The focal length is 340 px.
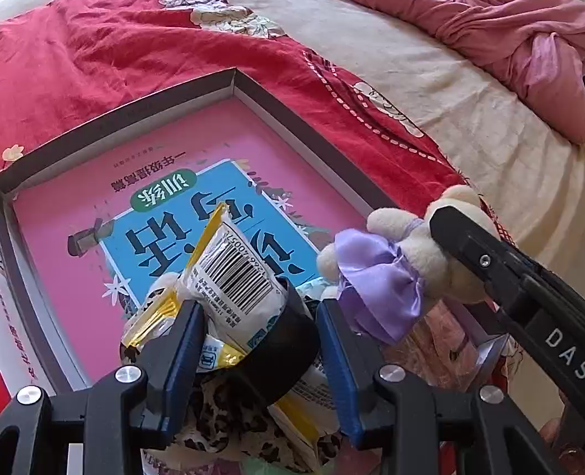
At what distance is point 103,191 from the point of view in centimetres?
21.1

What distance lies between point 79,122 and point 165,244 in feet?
0.496

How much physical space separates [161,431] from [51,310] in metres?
0.155

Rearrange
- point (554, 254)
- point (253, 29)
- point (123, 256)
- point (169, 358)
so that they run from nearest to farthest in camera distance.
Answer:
point (169, 358) → point (123, 256) → point (554, 254) → point (253, 29)

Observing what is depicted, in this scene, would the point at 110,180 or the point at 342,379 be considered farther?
the point at 110,180

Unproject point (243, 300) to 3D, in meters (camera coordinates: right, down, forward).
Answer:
(-0.015, 0.020, 0.107)

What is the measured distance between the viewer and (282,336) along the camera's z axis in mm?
108

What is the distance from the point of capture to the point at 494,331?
0.650 feet

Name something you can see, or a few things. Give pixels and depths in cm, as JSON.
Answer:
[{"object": "barcode", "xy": [235, 279], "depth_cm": 10.9}, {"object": "pink book", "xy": [153, 187], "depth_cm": 22.3}, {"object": "red flowered blanket", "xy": [53, 55], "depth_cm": 28.2}, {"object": "grey tray", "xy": [132, 110], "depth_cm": 22.6}, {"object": "leopard-print cloth", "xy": [244, 426], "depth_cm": 11.3}, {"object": "toy", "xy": [409, 255], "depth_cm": 15.1}]

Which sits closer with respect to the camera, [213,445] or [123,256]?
[213,445]

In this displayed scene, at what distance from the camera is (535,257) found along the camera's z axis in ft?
0.905

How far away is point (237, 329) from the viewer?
0.105 m

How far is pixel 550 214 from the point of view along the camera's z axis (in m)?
0.308

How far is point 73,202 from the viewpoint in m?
0.200

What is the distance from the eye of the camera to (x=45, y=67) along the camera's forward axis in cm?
27.1

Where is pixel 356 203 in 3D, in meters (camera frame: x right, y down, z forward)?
(0.047, -0.024, 0.247)

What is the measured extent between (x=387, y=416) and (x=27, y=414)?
0.082 m

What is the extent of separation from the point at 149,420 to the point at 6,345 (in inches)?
3.65
